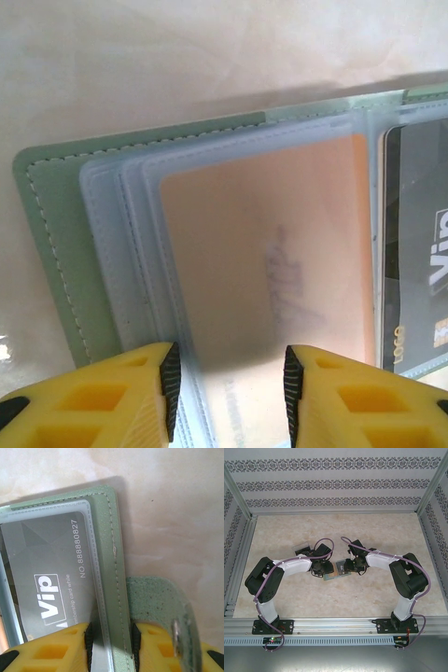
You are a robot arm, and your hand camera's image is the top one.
The along-axis distance from the fingertips to the grey-green card holder at x=48, y=214 works out to 0.006 meters.
To point right at the grey-green card holder at x=48, y=214, I need to shift 0.042 meters to the left and 0.038 meters up.
The orange credit card at x=265, y=262 lies ahead of the gripper tips, along the gripper axis, by 0.015 meters.
Taken left-right from the claw, the black VIP credit card at x=446, y=251 is located 0.070 meters to the right.
